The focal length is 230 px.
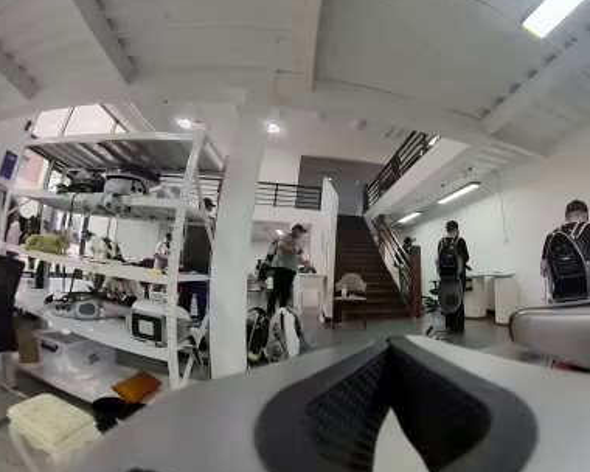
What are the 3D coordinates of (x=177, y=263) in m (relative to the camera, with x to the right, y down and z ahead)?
(-0.611, 0.140, 1.248)

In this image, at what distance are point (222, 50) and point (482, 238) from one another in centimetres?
424.3

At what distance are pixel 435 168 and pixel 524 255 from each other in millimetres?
1820

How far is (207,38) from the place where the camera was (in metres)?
1.562

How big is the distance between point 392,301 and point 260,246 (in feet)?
14.149

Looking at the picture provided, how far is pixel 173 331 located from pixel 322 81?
6.890 feet

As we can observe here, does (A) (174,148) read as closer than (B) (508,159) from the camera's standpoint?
Yes

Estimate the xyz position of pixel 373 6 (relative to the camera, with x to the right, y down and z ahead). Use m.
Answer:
(0.369, -1.465, 1.061)

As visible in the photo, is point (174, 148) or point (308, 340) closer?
point (174, 148)

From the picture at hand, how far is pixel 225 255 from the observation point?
1655mm

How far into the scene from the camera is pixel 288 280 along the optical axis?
11.685 feet

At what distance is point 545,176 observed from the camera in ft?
5.816

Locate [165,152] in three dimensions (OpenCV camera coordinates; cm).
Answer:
(-88.2, -52.4, 153.0)

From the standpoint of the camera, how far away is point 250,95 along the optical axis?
1826 millimetres

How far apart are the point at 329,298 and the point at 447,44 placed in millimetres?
3234

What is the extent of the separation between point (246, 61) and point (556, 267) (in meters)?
2.992

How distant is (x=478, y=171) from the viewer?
9.420 ft

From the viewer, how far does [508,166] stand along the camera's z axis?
7.991ft

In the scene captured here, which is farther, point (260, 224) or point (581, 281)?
point (260, 224)

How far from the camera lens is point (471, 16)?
842 mm

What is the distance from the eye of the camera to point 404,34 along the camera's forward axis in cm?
119.1

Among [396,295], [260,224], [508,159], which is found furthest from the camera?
[260,224]

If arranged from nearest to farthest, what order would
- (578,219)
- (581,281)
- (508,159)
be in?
(581,281)
(578,219)
(508,159)
